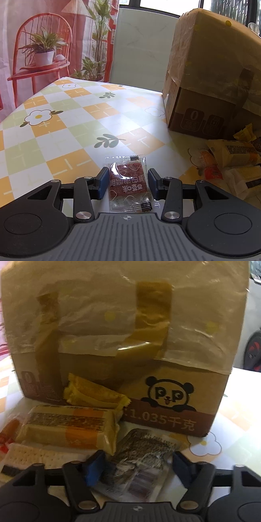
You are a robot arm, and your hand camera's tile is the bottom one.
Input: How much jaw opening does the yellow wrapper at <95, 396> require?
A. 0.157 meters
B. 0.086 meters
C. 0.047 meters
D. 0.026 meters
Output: D
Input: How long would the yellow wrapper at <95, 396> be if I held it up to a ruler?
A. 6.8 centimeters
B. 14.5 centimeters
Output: A
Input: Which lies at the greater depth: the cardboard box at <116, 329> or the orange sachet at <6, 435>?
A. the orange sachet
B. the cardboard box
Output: A
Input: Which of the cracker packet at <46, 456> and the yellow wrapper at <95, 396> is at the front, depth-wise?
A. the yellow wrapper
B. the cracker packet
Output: B
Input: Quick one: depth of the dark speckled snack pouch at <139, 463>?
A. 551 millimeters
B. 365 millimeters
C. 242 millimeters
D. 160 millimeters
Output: D
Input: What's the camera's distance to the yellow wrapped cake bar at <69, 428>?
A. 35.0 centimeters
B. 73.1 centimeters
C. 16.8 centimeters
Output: C
